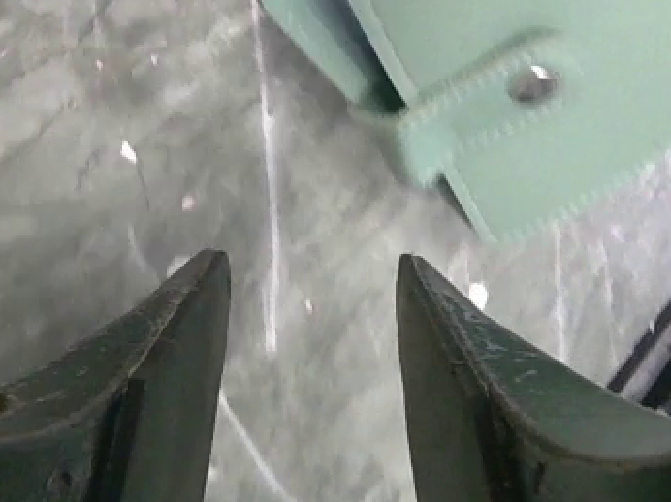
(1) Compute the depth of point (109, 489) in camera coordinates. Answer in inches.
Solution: Point (109, 489) sits about 2.7 inches away.
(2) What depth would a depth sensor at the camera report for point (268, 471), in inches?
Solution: It's roughly 7.3 inches from the lens.
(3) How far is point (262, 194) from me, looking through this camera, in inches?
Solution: Maybe 7.1 inches.
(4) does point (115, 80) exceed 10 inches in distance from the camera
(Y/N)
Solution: N
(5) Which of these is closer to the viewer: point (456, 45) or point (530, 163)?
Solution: Point (456, 45).
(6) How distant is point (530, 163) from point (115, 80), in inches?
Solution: It's about 3.7 inches.
